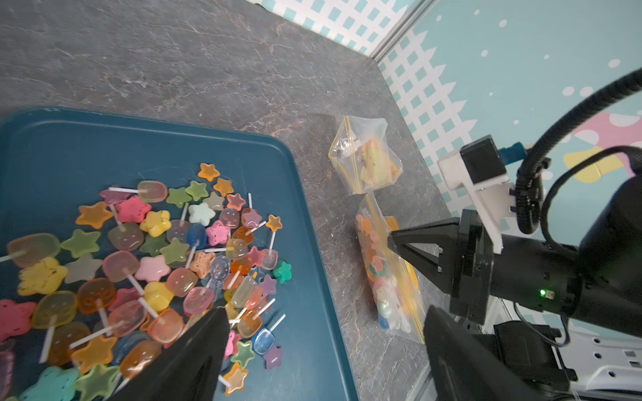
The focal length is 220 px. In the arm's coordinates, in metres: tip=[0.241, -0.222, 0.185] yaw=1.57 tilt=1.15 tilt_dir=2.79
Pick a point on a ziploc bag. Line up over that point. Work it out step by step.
Ziploc bag: pixel (395, 290)
Going straight down, the gripper lands at: (215, 333)
Error right in the image ≈ 0.197 m
Error up in the image ≈ 0.046 m
Image right, in the arm's axes = (cos(yaw), sin(yaw)) = (cos(1.57), sin(1.57)) = (0.001, 1.000)
Image up, in the arm's axes = (-sin(yaw), cos(yaw)) = (-1.000, 0.001)
Move = error right · image right + error up · image up = 0.197 · (0.001, 1.000) + 0.046 · (-1.000, 0.001) = (-0.046, 0.197) m
Goal = tip + move = (0.241, -0.222) + (-0.046, 0.197) = (0.195, -0.025) m
Distance to move = √((-0.046)² + 0.197²) = 0.202 m
Lined up before the move (within 0.02 m)? 0.202 ≥ 0.02, so no
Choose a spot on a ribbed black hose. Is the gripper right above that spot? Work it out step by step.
Ribbed black hose: pixel (527, 180)
Going straight down, the gripper lands at: (215, 333)
Error right in the image ≈ 0.148 m
Error up in the image ≈ 0.092 m
Image right, in the arm's axes = (cos(yaw), sin(yaw)) = (cos(1.57), sin(1.57)) = (0.001, 1.000)
Image up, in the arm's axes = (-sin(yaw), cos(yaw)) = (-1.000, 0.001)
Move = error right · image right + error up · image up = 0.148 · (0.001, 1.000) + 0.092 · (-1.000, 0.001) = (-0.092, 0.148) m
Goal = tip + move = (0.241, -0.222) + (-0.092, 0.148) = (0.149, -0.074) m
Distance to move = √((-0.092)² + 0.148²) = 0.174 m
Lined up (within 0.02 m)? 0.174 ≥ 0.02, so no
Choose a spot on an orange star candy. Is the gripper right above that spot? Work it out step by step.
Orange star candy: pixel (94, 215)
Going straight down, the gripper lands at: (215, 333)
Error right in the image ≈ -0.117 m
Error up in the image ≈ 0.077 m
Image right, in the arm's axes = (cos(yaw), sin(yaw)) = (cos(1.57), sin(1.57)) = (0.001, 1.000)
Image up, in the arm's axes = (-sin(yaw), cos(yaw)) = (-1.000, 0.001)
Move = error right · image right + error up · image up = -0.117 · (0.001, 1.000) + 0.077 · (-1.000, 0.001) = (-0.077, -0.117) m
Goal = tip + move = (0.241, -0.222) + (-0.077, -0.117) = (0.164, -0.339) m
Distance to move = √((-0.077)² + (-0.117)²) = 0.140 m
Lined up (within 0.02 m)? 0.140 ≥ 0.02, so no
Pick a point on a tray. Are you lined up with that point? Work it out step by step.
Tray: pixel (68, 152)
Going straight down, the gripper lands at: (215, 333)
Error right in the image ≈ -0.154 m
Error up in the image ≈ 0.124 m
Image right, in the arm's axes = (cos(yaw), sin(yaw)) = (cos(1.57), sin(1.57)) = (0.001, 1.000)
Image up, in the arm's axes = (-sin(yaw), cos(yaw)) = (-1.000, 0.001)
Move = error right · image right + error up · image up = -0.154 · (0.001, 1.000) + 0.124 · (-1.000, 0.001) = (-0.124, -0.154) m
Goal = tip + move = (0.241, -0.222) + (-0.124, -0.154) = (0.117, -0.376) m
Distance to move = √((-0.124)² + (-0.154)²) = 0.198 m
Lined up (within 0.02 m)? 0.198 ≥ 0.02, so no
